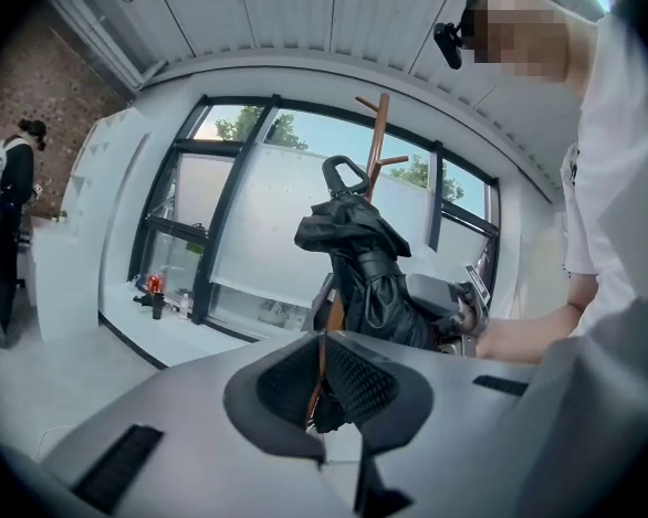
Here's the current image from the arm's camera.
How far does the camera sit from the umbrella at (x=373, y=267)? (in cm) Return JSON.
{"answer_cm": 14.6}
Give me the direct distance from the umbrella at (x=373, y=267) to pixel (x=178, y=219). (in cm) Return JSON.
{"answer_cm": 186.4}
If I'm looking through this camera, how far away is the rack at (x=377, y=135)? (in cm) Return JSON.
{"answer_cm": 39.4}
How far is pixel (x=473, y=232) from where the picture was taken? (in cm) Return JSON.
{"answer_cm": 127.2}
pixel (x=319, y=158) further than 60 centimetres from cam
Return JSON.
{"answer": true}
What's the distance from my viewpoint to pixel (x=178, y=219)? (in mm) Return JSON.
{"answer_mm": 1280}
